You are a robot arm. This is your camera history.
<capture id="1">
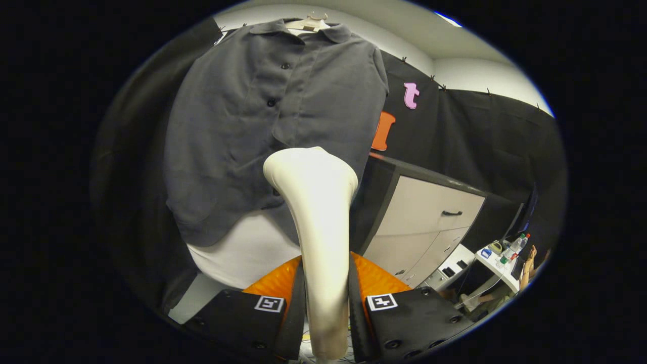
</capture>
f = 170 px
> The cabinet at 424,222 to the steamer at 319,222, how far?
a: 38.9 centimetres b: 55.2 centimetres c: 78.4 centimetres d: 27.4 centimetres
a: 38.9 centimetres
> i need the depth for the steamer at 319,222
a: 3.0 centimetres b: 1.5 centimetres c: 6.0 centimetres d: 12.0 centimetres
d: 12.0 centimetres
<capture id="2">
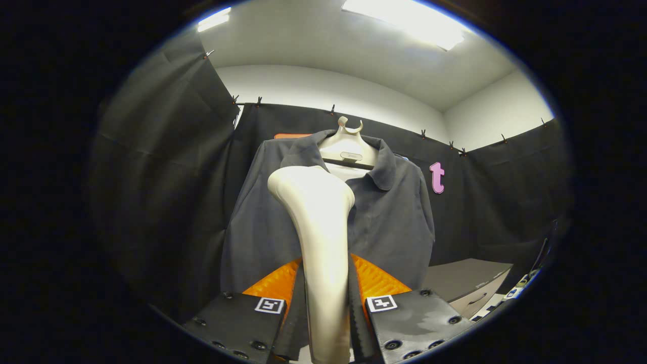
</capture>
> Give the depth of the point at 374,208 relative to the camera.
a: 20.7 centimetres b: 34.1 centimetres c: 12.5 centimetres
b: 34.1 centimetres
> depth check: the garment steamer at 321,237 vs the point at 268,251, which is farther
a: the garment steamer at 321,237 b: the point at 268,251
b: the point at 268,251
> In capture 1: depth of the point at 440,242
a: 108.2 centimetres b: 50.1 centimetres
b: 50.1 centimetres
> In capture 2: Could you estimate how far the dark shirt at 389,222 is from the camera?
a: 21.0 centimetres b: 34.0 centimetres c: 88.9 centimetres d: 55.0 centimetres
b: 34.0 centimetres
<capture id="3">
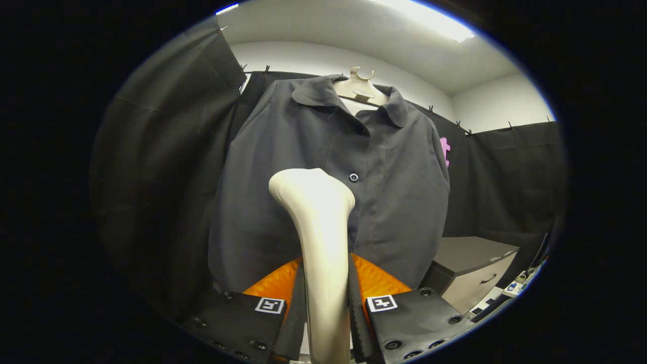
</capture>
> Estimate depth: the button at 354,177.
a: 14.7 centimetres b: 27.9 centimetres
b: 27.9 centimetres
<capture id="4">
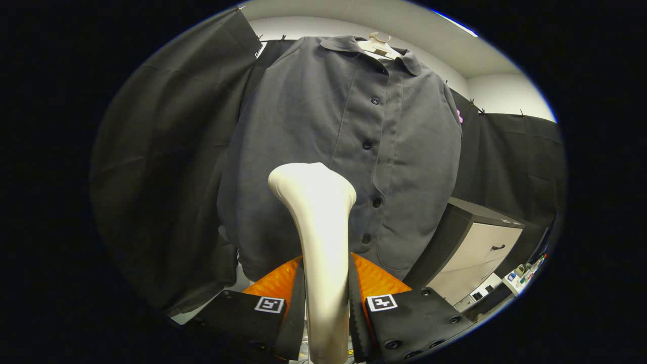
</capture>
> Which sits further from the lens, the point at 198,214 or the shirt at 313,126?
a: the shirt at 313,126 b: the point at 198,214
b: the point at 198,214
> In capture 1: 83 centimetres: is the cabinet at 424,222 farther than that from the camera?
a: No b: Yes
a: No
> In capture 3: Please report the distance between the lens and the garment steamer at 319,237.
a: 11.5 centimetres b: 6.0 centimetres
a: 11.5 centimetres
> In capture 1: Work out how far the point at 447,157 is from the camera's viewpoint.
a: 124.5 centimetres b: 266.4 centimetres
a: 124.5 centimetres
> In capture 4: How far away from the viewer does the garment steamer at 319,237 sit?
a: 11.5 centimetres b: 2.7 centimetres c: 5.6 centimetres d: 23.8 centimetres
a: 11.5 centimetres
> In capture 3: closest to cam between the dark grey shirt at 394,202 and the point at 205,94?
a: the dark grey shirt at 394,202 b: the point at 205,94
a: the dark grey shirt at 394,202
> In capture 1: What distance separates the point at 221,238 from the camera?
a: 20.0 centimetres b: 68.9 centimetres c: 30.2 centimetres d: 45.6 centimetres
c: 30.2 centimetres
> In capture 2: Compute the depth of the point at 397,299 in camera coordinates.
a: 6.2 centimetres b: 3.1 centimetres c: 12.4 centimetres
a: 6.2 centimetres
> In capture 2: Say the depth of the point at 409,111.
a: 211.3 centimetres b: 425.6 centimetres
a: 211.3 centimetres
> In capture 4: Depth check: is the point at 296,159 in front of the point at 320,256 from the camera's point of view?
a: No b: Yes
a: No
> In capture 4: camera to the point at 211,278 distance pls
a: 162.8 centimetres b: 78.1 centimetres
b: 78.1 centimetres
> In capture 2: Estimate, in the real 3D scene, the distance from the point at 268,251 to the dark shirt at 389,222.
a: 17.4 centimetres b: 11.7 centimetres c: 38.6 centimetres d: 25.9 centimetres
d: 25.9 centimetres
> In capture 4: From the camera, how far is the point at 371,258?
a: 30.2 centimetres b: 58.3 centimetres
a: 30.2 centimetres
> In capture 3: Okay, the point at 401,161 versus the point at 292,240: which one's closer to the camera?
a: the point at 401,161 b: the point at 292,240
b: the point at 292,240
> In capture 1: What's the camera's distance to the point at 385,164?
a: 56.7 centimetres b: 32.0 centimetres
b: 32.0 centimetres
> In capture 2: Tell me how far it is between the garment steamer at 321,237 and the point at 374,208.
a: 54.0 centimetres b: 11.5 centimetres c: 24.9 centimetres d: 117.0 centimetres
c: 24.9 centimetres
